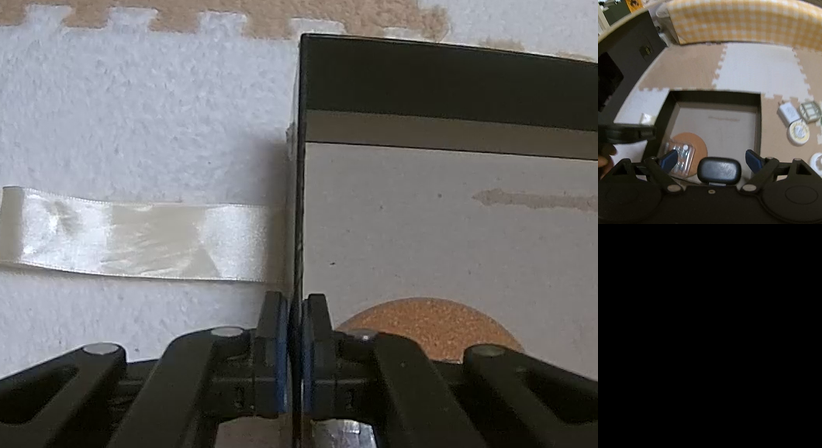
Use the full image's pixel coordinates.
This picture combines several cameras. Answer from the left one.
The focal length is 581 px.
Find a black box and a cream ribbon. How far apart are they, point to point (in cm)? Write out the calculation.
Black box: pixel (532, 87), depth ~ 21.0 cm
Cream ribbon: pixel (136, 231), depth ~ 22.0 cm
Gap in the image plane ~ 16.4 cm
Depth gap = 22.0 - 21.0 = 1.0 cm
Total distance = sqrt(gap in the image plane**2 + depth gap**2) = sqrt(16.4**2 + 1.0**2) = 16.4 cm
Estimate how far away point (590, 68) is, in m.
0.20
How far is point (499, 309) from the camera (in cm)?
21.9
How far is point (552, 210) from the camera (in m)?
0.24
